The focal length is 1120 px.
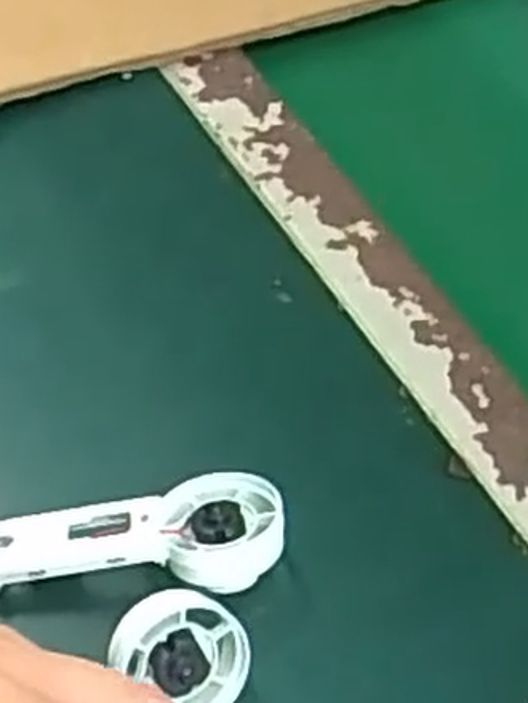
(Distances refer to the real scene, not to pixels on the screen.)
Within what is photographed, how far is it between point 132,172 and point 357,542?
186 millimetres

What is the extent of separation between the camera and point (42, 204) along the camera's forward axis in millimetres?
449

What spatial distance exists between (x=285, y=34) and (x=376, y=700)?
0.326m

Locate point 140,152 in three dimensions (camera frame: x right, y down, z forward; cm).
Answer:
(-5.3, -8.4, 47.4)

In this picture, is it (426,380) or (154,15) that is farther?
(154,15)

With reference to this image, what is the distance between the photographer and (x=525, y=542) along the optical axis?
39.0 cm

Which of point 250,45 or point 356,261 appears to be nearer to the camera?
point 356,261

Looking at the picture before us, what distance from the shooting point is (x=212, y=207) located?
464mm

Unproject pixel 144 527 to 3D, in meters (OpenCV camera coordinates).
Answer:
(-0.037, 0.055, 0.347)

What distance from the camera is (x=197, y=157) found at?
483mm

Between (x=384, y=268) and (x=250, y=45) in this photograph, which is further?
(x=250, y=45)

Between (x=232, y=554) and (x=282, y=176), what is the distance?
197mm

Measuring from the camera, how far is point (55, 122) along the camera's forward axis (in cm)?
48.4

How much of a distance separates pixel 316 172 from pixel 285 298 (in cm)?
7.1

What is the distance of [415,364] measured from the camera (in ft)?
1.421

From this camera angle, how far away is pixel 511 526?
39.2 cm

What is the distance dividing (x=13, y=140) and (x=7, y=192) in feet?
0.110

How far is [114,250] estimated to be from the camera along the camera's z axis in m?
0.436

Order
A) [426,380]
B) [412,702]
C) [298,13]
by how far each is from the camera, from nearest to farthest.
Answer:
[412,702] → [426,380] → [298,13]

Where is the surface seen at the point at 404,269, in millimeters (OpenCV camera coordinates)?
(56, -33, 458)

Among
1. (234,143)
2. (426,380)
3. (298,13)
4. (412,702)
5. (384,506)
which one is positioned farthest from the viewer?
(298,13)

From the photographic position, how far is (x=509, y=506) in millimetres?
399

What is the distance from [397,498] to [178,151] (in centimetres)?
18.5
